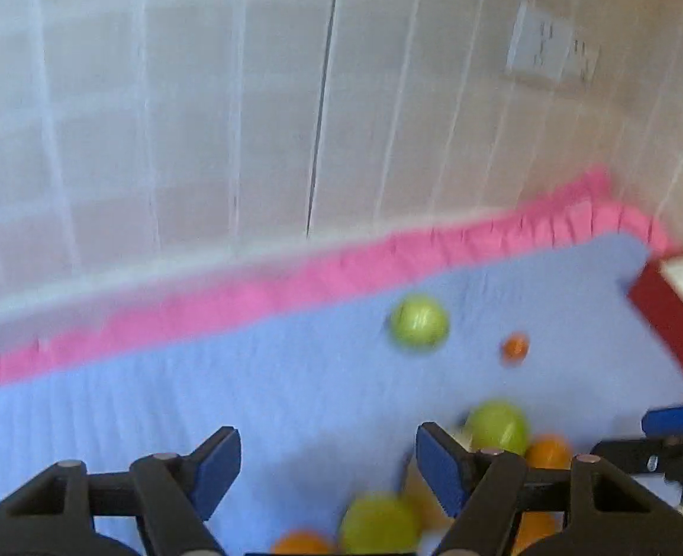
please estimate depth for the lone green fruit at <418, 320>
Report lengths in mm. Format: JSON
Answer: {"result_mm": 357}
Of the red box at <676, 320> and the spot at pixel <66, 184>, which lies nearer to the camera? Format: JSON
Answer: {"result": "spot at pixel <66, 184>"}
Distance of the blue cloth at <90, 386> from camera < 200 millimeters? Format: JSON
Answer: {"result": false}
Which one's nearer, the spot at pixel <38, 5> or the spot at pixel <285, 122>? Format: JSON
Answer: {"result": "spot at pixel <38, 5>"}
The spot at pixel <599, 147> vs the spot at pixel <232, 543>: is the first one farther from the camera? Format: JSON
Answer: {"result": true}
